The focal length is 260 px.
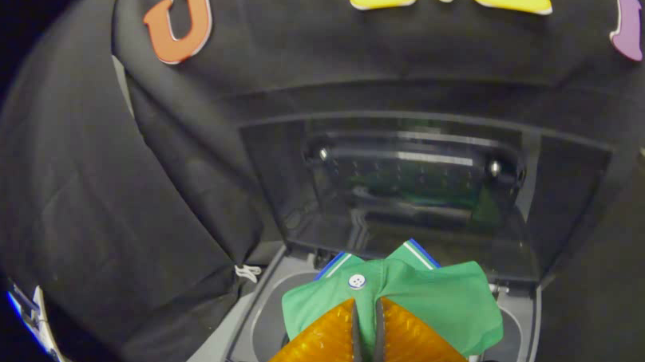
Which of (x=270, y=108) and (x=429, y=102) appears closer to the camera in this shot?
(x=429, y=102)

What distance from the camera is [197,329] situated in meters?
0.919

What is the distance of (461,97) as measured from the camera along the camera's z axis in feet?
1.412

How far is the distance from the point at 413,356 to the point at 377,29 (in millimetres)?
532

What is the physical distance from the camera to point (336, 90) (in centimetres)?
52.5

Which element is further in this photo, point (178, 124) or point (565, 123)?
point (178, 124)

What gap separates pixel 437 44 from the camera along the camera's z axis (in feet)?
1.240

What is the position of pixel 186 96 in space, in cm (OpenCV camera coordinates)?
(-43.6, -30.4, 67.4)

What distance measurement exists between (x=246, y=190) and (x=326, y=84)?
0.523 meters

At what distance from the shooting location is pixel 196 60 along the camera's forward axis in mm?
578

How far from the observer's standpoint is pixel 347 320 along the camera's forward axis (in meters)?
0.106

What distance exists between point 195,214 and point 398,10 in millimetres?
1031

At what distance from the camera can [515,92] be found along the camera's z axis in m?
0.370

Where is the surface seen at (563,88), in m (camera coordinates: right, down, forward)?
(0.463, -0.238, 0.305)

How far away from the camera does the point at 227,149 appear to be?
769 millimetres

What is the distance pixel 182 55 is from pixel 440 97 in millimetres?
710

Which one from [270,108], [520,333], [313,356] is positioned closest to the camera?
[313,356]

